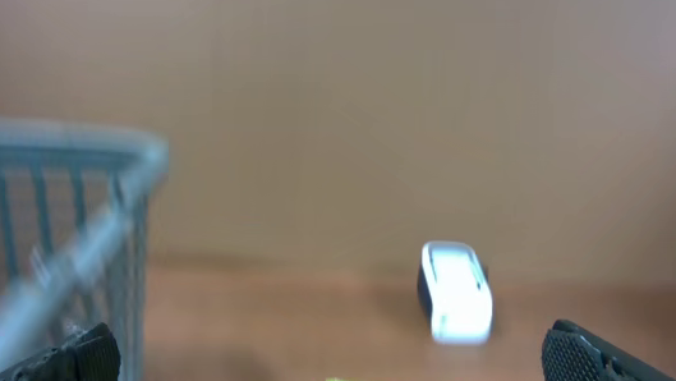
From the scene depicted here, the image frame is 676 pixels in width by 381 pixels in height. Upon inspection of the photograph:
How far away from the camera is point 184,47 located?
59.5 cm

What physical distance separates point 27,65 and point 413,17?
21.90 inches

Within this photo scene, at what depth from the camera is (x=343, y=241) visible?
724 millimetres

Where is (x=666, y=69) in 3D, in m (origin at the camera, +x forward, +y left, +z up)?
(0.672, -0.531, 0.195)

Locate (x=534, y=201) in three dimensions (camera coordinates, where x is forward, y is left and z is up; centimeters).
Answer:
(73.1, -34.7, -1.9)

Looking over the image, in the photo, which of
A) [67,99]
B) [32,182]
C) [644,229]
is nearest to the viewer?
[32,182]

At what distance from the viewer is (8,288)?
425mm

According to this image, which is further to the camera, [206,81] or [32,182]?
[206,81]

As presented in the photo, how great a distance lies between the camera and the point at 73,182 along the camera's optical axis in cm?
40.6

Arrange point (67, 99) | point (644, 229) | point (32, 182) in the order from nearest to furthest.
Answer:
point (32, 182)
point (67, 99)
point (644, 229)

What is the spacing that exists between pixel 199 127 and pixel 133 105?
0.327 ft

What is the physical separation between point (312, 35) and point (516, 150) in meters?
0.382

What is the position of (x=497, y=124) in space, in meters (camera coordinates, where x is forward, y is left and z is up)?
(0.678, -0.260, 0.107)

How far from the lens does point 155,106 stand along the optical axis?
619mm

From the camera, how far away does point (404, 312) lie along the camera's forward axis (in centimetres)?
66.7

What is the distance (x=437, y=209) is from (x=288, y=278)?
0.946 feet

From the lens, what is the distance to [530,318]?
680 mm

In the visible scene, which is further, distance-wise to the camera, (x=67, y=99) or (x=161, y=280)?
(x=161, y=280)

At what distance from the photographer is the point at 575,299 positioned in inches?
29.57

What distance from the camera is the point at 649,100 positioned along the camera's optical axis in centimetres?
68.7

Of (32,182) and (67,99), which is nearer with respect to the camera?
(32,182)

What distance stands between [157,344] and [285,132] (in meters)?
0.352

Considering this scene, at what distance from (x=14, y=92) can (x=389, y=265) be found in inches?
25.32
